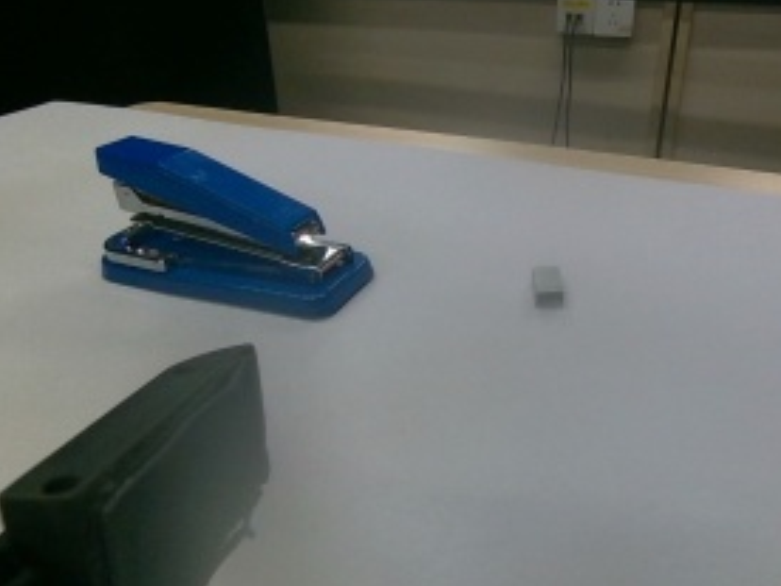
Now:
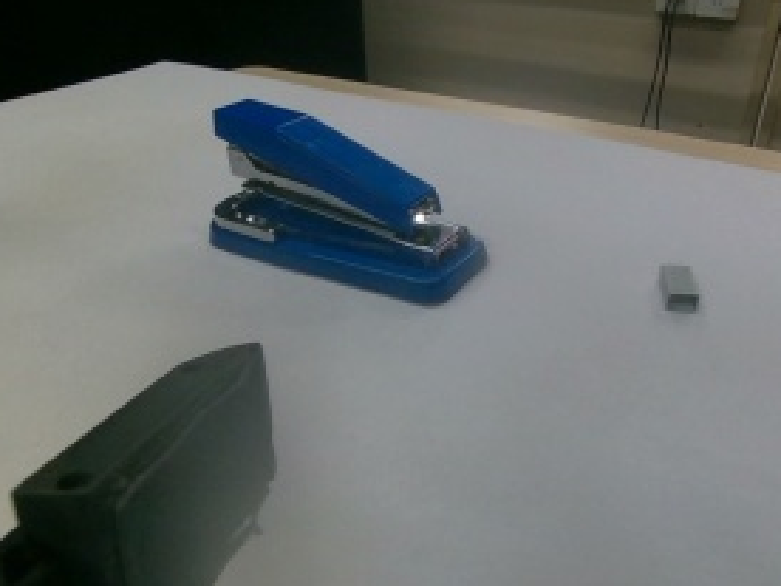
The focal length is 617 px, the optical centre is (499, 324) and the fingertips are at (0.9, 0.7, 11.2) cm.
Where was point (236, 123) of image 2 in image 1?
[119, 159]
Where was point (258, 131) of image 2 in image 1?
[142, 167]
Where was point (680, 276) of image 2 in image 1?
[548, 275]
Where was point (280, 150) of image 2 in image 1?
[165, 184]
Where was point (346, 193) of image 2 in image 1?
[231, 221]
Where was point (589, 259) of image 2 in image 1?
[471, 266]
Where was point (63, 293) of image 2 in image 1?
out of view
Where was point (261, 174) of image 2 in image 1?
[149, 207]
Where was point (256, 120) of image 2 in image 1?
[139, 156]
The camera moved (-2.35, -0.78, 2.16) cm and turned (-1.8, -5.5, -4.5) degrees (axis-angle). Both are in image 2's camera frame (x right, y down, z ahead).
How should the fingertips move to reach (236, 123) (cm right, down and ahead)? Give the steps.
Same point in image 1: (119, 159)
Lens distortion: small
Without the rotation = (119, 159) rotated by (1.8, 5.5, 4.5) degrees = (207, 121)
Disparity in x = 207 - 236 = -29 px
Pixels from centre = 207 - 499 = -292 px
Depth = (focal length × move right - pixels from centre × move ahead) / disparity = (617 × (-2.35) - (-292) × 2.16) / (-29) = (-1449.95 - (-630.72)) / (-29) = -819.23 / (-29) = 28.2 cm
Right of the camera = (x - centre x) × depth / focal length = (236 - 499) × 28.2 / 617 = -12.0 cm
Down from the camera = (y - centre y) × depth / focal length = (123 - 324) × 28.2 / 617 = -9.2 cm
From the fingertips = (right, down, depth) - fingertips = (-12.0, -9.2, 28.2) - (0.9, 0.7, 11.2) = (-12.9, -9.9, 17.0) cm
If I closed now, would that point be between the fingertips? no
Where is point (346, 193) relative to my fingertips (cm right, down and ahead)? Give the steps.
Same point in image 1: (231, 221)
Lens distortion: small
Without the rotation = (231, 221) rotated by (1.8, 5.5, 4.5) degrees = (307, 187)
Disparity in x = 307 - 346 = -39 px
Pixels from centre = 307 - 499 = -192 px
Depth = (focal length × move right - pixels from centre × move ahead) / disparity = (617 × (-2.35) - (-192) × 2.16) / (-39) = (-1449.95 - (-414.72)) / (-39) = -1035.23 / (-39) = 26.5 cm
Right of the camera = (x - centre x) × depth / focal length = (346 - 499) × 26.5 / 617 = -6.6 cm
Down from the camera = (y - centre y) × depth / focal length = (193 - 324) × 26.5 / 617 = -5.6 cm
From the fingertips = (right, down, depth) - fingertips = (-6.6, -5.6, 26.5) - (0.9, 0.7, 11.2) = (-7.5, -6.3, 15.3) cm
If I closed now, would that point be between the fingertips? no
